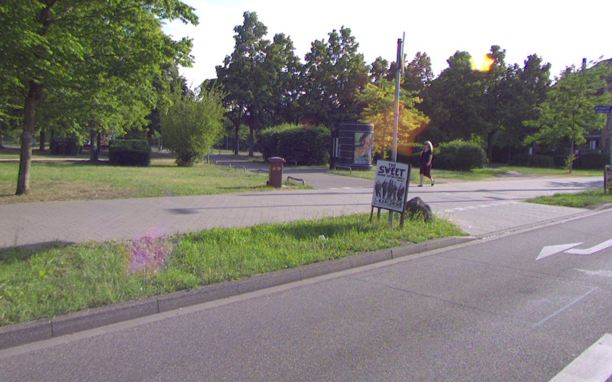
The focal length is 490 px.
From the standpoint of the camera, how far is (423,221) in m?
9.93

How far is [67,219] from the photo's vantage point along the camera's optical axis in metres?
7.60

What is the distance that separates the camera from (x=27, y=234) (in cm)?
634

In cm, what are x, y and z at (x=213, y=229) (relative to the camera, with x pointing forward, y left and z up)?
(756, 143, -58)

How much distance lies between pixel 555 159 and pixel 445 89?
13.1 m

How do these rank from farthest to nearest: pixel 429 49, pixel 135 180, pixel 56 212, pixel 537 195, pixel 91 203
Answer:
pixel 429 49
pixel 537 195
pixel 135 180
pixel 91 203
pixel 56 212

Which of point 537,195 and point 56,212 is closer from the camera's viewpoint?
point 56,212

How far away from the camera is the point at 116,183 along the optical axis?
539 inches

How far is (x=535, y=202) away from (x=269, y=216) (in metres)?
9.78

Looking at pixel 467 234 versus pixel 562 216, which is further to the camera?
pixel 562 216

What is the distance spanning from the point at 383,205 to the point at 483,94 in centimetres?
5219

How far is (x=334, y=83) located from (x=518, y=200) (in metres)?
37.0

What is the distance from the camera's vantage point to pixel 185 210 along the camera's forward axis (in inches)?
372

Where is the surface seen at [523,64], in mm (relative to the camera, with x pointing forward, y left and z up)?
(57837, -23923, 13597)

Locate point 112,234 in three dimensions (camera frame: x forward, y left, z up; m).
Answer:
(6.79, 2.77, -0.61)

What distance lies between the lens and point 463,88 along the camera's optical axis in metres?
54.1

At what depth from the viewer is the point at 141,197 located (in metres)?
10.6

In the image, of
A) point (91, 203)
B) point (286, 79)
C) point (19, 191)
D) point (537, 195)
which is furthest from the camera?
point (286, 79)

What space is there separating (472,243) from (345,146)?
1953 centimetres

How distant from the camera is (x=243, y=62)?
48.6 metres

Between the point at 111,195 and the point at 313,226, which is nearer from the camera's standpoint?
the point at 313,226

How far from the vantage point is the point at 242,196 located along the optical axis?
11.9m

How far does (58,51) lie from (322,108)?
3991 cm
